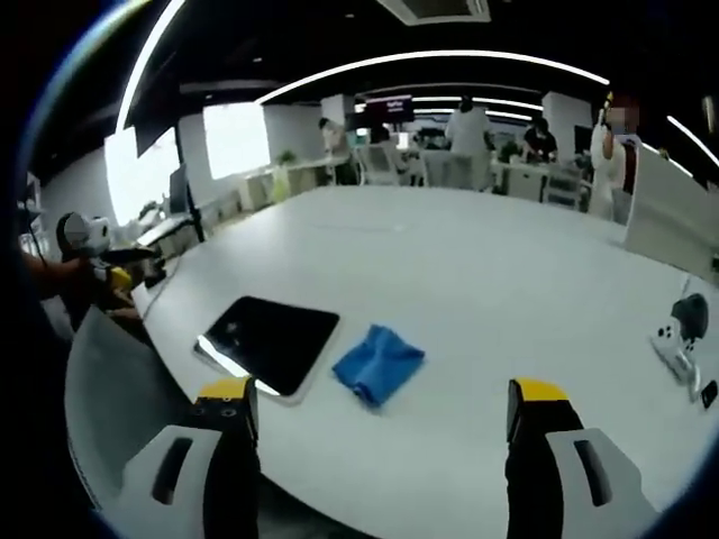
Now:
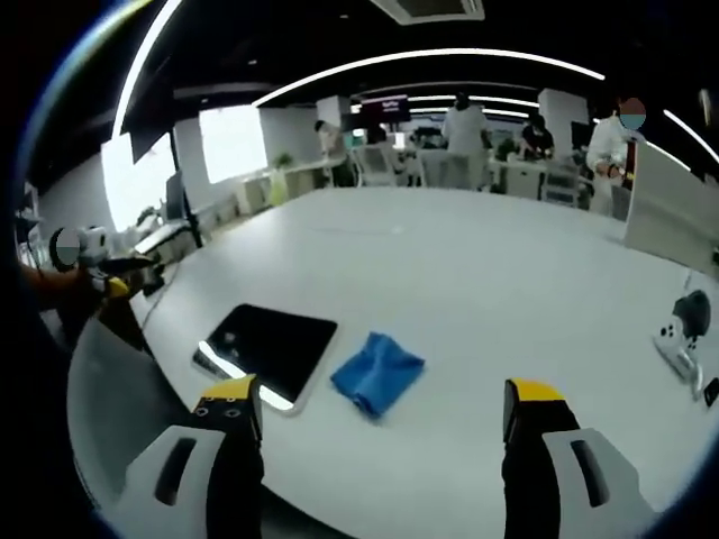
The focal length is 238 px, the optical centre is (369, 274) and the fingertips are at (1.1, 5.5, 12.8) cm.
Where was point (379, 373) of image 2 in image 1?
[379, 363]
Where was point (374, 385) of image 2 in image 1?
[375, 375]
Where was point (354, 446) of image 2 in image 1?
[354, 435]
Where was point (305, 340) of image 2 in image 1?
[306, 332]
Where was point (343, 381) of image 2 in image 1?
[344, 370]
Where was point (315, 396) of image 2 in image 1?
[316, 386]
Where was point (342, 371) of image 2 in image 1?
[343, 361]
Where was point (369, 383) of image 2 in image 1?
[369, 372]
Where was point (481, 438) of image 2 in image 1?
[481, 432]
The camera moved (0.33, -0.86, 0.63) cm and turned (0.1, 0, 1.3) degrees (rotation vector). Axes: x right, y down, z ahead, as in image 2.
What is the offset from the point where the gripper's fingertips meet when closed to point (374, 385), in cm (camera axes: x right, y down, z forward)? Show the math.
In image 1: (375, 375)
Lens distortion: too large to triangulate
Depth ≈ 23.2 cm
Right of the camera ≈ 0.5 cm
Down from the camera ≈ 11.7 cm
Offset = (right, down, depth) − fingertips = (0.5, 11.7, 23.2) − (1.1, 5.5, 12.8) = (-0.6, 6.2, 10.4) cm
Would closing now pinch that exact spot? no
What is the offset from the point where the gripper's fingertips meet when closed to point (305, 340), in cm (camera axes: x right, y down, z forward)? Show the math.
In image 1: (306, 332)
Lens distortion: small
With the camera's turn undone = (306, 332) rotated by (-0.1, 0, -1.3) degrees = (307, 334)
Parallax in y = 334 − 340 = -6 px, too small to triangulate
Depth ≈ 32.4 cm
Right of the camera ≈ -9.3 cm
Down from the camera ≈ 9.5 cm
Offset = (right, down, depth) − fingertips = (-9.3, 9.5, 32.4) − (1.1, 5.5, 12.8) = (-10.4, 4.0, 19.6) cm
Would closing now pinch that exact spot? no
